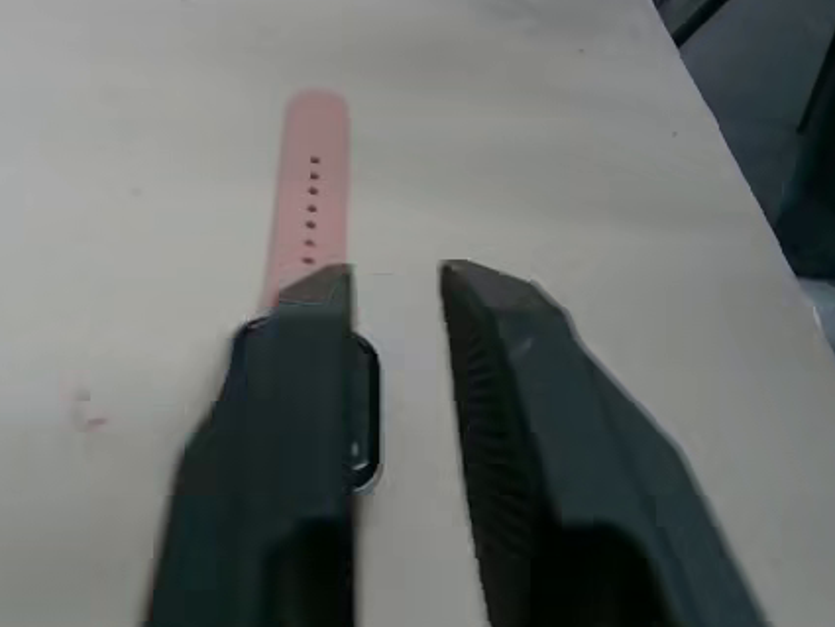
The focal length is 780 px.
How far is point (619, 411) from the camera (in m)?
0.067
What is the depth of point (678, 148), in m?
0.266
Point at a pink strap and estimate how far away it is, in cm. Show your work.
Pixel: (313, 181)
Edges: (278, 197), (347, 206)
Apparent size = √((347 - 278)² + (206 - 197)²) = 70 px
Actual size ≈ 2.0 cm
Depth = focal length · actual size / apparent size = 780 · 2.0 / 70 = 22.3 cm
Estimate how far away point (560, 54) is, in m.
0.294
